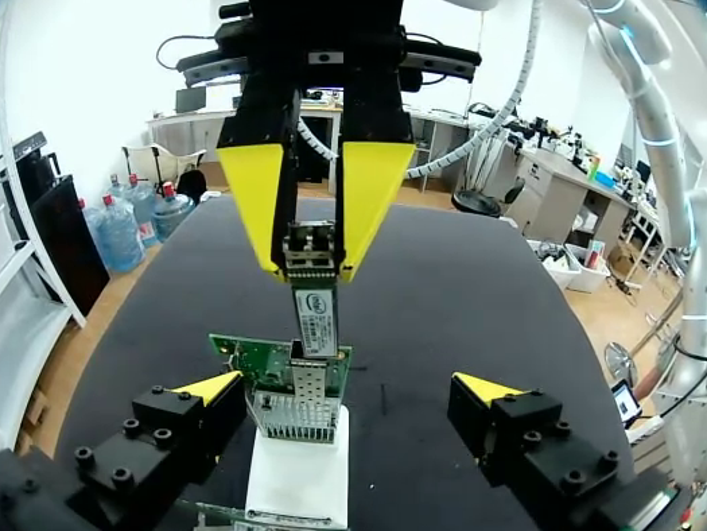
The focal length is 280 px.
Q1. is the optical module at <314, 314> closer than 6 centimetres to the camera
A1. no

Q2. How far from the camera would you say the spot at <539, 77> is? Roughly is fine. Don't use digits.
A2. one hundred ninety-five centimetres

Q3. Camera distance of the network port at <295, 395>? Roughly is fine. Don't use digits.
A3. fourteen centimetres

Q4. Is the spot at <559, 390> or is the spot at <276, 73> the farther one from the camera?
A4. the spot at <559, 390>

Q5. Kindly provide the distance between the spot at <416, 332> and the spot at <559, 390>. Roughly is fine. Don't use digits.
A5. twenty-one centimetres

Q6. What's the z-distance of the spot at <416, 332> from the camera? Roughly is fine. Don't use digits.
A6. thirty-two centimetres

